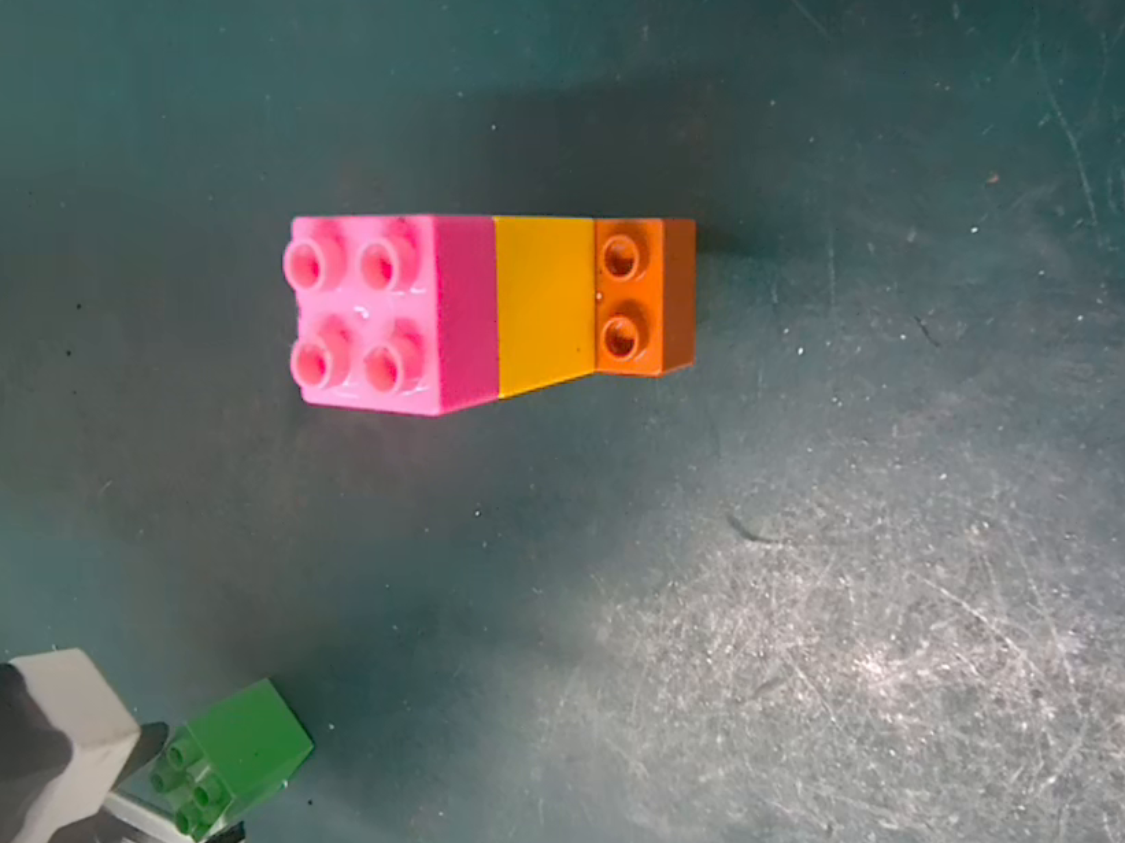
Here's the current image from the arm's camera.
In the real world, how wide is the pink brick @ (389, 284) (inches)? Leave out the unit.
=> 1.4
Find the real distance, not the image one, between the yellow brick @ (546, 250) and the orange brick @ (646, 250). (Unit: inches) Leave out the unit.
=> 1.0
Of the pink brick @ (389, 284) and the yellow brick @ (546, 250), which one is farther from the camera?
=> yellow brick
